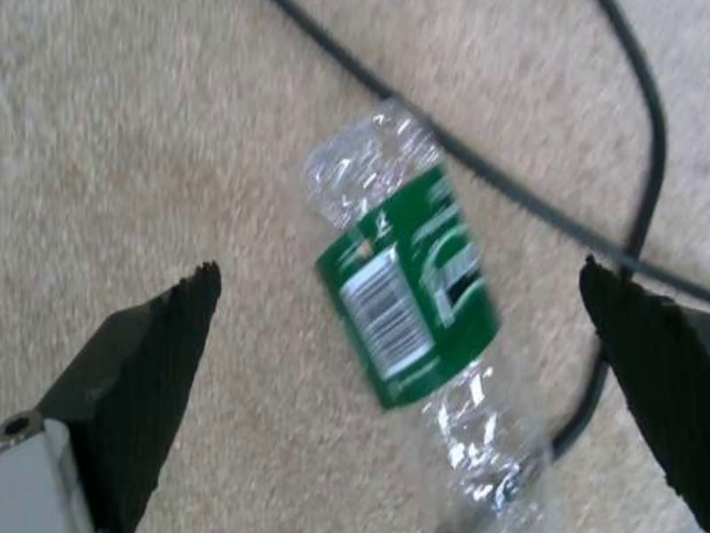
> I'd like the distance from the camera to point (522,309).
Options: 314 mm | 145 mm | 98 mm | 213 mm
213 mm
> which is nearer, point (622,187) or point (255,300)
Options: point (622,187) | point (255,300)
point (255,300)
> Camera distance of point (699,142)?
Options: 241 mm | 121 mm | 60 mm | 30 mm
241 mm
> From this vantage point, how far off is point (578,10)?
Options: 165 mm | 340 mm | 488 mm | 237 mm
237 mm
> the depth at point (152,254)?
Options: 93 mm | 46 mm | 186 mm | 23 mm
186 mm
